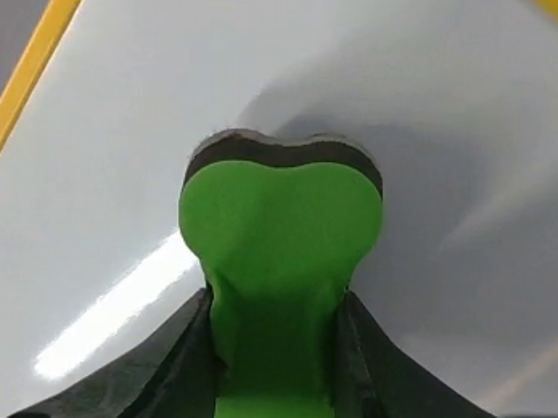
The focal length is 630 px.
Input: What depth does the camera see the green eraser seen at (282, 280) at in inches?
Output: 4.7 inches
